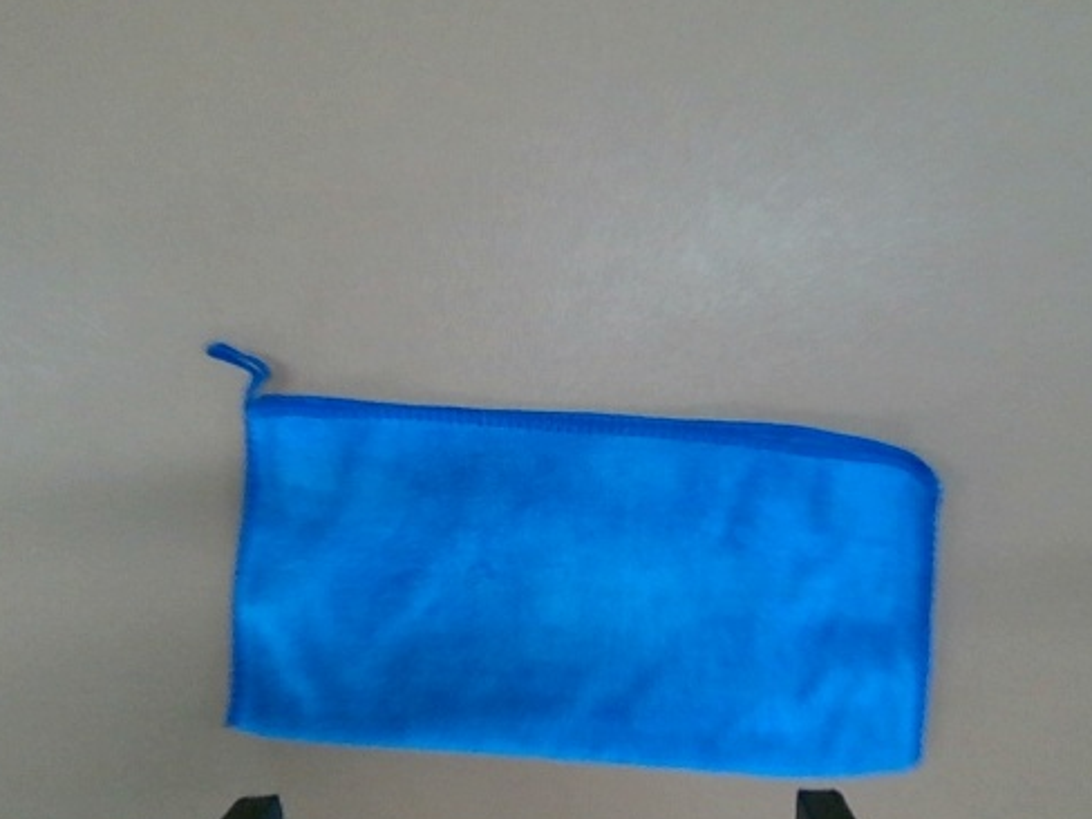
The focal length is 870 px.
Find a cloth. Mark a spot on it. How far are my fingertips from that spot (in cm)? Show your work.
Where the fingertips would meet: pixel (541, 808), depth ~ 16.4 cm
Cloth: pixel (551, 585), depth ~ 36.4 cm
Forward = object depth - fingertip depth = 36.4 - 16.4 = 20.0 cm
Right of the fingertips ~ -0.9 cm
Down from the fingertips ~ -2.1 cm
Total distance = sqrt(forward**2 + right**2 + down**2) = sqrt(20.0**2 + (-0.9)**2 + (-2.1)**2) = 20.1 cm
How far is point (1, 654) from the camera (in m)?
0.368
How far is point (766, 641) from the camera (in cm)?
36.7
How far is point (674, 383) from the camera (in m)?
0.354
